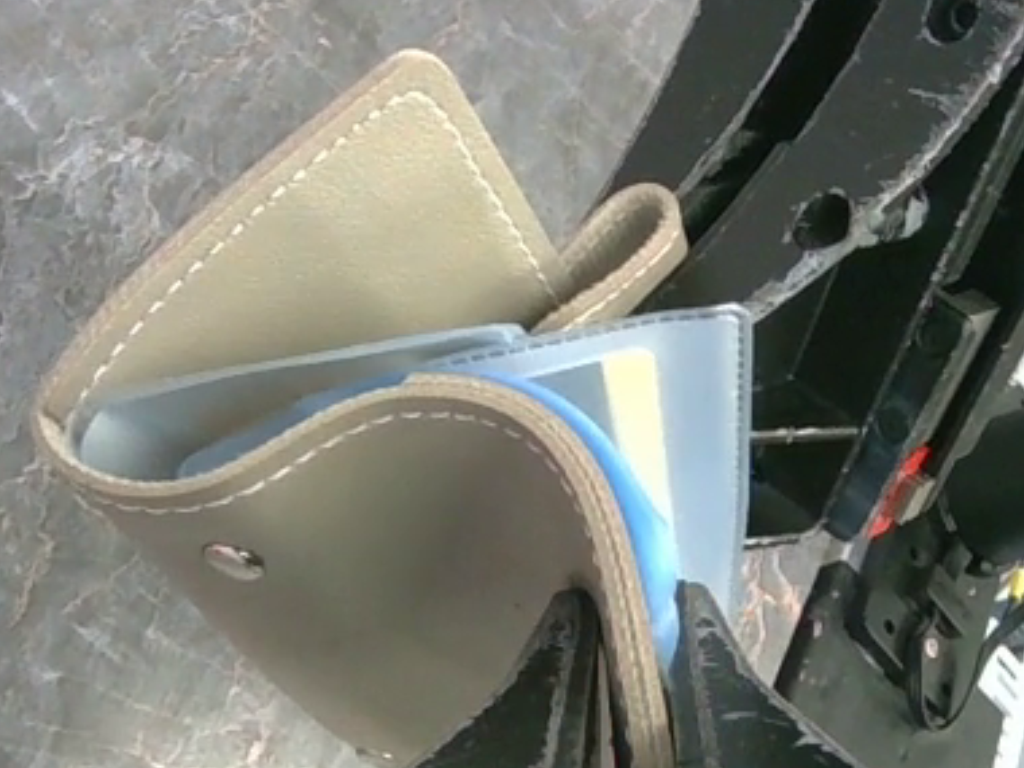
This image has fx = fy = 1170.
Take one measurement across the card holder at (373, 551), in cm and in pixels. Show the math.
Actual size ≈ 8.3 cm
Edges: (235, 646), (675, 206)
Size in pixels = √((675 − 235)² + (646 − 206)²) = 622 px
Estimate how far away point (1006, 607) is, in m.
0.526
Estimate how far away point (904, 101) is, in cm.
16.4
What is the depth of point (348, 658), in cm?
14.8
